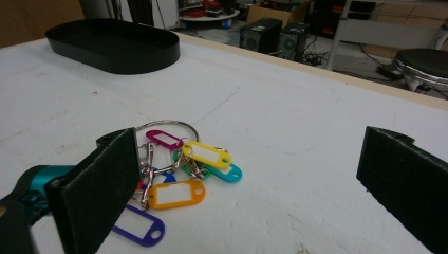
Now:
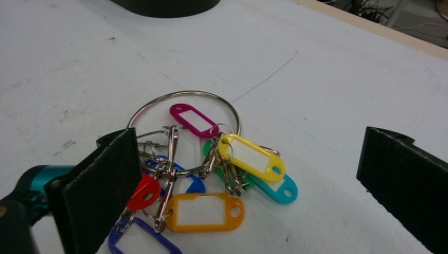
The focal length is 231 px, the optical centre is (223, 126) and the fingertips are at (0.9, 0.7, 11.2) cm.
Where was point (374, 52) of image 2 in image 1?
[295, 81]
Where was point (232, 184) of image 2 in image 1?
[194, 171]
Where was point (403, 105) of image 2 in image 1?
[314, 113]
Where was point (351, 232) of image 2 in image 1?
[280, 193]
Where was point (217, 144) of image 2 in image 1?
[181, 149]
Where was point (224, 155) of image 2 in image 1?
[187, 154]
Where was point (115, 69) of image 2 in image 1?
[100, 113]
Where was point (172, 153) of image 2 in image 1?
[150, 160]
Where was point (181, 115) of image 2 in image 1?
[154, 136]
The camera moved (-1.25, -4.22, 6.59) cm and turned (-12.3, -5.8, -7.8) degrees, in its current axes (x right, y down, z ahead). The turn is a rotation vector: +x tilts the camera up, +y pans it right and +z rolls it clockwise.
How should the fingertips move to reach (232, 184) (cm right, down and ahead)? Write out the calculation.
In image 1: (194, 171)
Lens distortion: small
Without the rotation = (194, 171) rotated by (12.3, 5.8, 7.8) degrees = (215, 118)
Shift in y = 118 − 184 = -66 px
Pixels from centre = 118 − 126 = -8 px
Depth = (focal length × move down − pixels from centre × move ahead) ÷ shift = (231 × (-4.22) − (-8) × 6.59) ÷ (-66) = (-974.82 − (-52.72)) ÷ (-66) = -922.1 ÷ (-66) = 14.0 cm
Right of the camera = (x − centre x) × depth ÷ focal length = (232 − 223) × 14.0 ÷ 231 = 0.5 cm
Down from the camera = (y − centre y) × depth ÷ focal length = (184 − 126) × 14.0 ÷ 231 = 3.5 cm
Offset = (right, down, depth) − fingertips = (0.5, 3.5, 14.0) − (0.9, 0.7, 11.2) = (-0.4, 2.8, 2.8) cm
Between the fingers? no
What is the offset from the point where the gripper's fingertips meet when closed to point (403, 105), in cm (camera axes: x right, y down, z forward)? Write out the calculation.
In image 1: (314, 113)
Lens distortion: small
Without the rotation = (314, 113) rotated by (12.3, 5.8, 7.8) degrees = (350, 76)
Shift in x = 350 − 403 = -53 px
Pixels from centre = 350 − 223 = 127 px
Depth = (focal length × move right − pixels from centre × move ahead) ÷ shift = (231 × (-1.25) − 127 × 6.59) ÷ (-53) = (-288.75 − 836.93) ÷ (-53) = -1125.68 ÷ (-53) = 21.2 cm
Right of the camera ≈ 16.7 cm
Down from the camera ≈ -2.0 cm
Offset = (right, down, depth) − fingertips = (16.7, -2.0, 21.2) − (0.9, 0.7, 11.2) = (15.8, -2.7, 10.0) cm
Between the fingers? no
